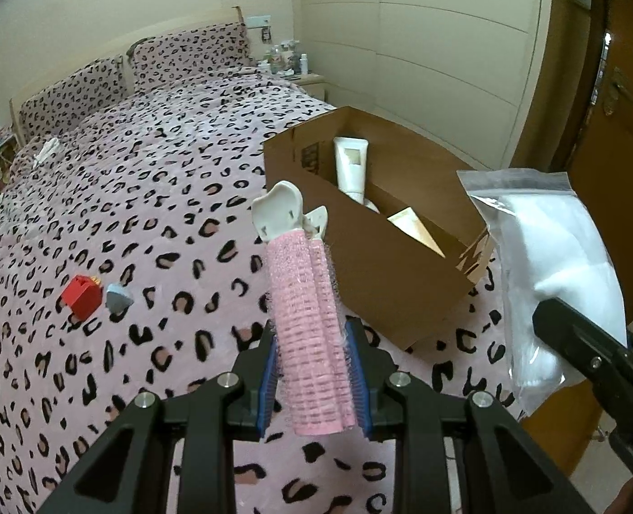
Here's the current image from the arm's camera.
The depth offset of the spot at (136, 52) relative to the spot at (545, 187) is 88 centimetres.
A straight line from the leopard-print bedspread near (149, 206) to the spot at (178, 413) would be 50 centimetres long.
The photo places the spot at (250, 460) at a depth of 22 centimetres.
The camera is separated from the leopard-print bedspread near (149, 206) by 45 centimetres.
Of the spot at (172, 316) and the spot at (178, 413), the more remote from the camera is the spot at (172, 316).
Of the spot at (293, 378) and the spot at (370, 411), the more remote from the camera is the spot at (293, 378).
